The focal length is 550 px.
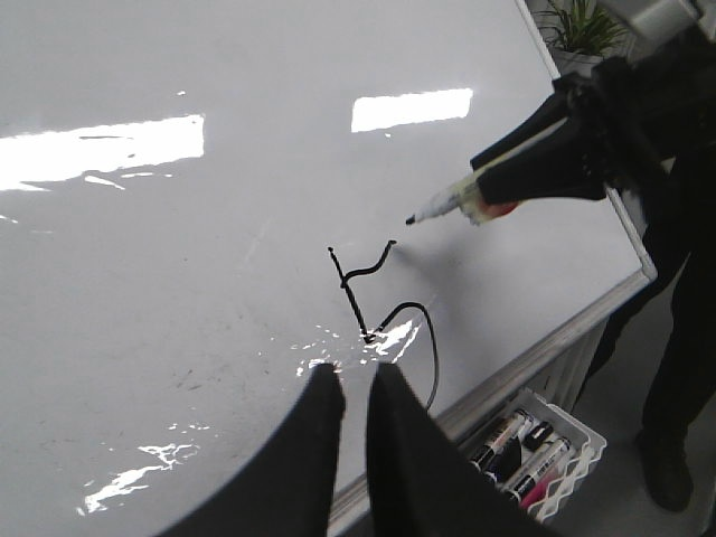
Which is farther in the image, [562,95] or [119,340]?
[562,95]

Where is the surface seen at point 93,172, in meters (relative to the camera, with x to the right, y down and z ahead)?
(-0.129, -0.036, 0.271)

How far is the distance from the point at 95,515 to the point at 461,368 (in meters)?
0.24

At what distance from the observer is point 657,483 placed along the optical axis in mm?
1559

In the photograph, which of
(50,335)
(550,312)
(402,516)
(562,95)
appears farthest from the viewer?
(550,312)

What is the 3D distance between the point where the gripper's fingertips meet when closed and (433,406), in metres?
0.26

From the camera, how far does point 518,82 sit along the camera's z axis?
563 mm

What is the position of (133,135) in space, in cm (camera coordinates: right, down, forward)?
(-11.7, -5.7, 28.9)

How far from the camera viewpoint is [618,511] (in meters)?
1.50

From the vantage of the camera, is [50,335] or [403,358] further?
[403,358]

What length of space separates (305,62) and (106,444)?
0.875 feet

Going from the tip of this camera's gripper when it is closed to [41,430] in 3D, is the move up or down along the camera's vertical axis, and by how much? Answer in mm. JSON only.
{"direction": "down", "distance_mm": 41}

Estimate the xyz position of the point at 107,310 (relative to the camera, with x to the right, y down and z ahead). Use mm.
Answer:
(-115, 29, 255)

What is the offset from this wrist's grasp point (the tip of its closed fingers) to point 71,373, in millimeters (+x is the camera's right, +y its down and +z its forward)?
(-123, 21, 122)

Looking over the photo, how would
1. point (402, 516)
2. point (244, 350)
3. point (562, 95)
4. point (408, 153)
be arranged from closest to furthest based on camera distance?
point (402, 516)
point (244, 350)
point (562, 95)
point (408, 153)

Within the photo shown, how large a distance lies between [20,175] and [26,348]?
0.08m

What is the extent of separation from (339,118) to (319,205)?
0.243ft

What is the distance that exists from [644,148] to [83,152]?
29.5 cm

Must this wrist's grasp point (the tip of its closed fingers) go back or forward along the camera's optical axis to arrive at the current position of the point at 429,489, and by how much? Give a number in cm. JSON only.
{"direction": "back", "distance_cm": 4.6}

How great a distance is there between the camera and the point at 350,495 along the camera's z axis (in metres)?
0.10

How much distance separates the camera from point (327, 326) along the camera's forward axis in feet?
1.07

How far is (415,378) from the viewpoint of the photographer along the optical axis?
1.178ft

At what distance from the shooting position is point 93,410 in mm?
239

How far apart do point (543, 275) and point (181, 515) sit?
36.0cm

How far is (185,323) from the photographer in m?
0.27

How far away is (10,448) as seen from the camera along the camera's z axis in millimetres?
217

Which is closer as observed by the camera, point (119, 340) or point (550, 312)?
point (119, 340)
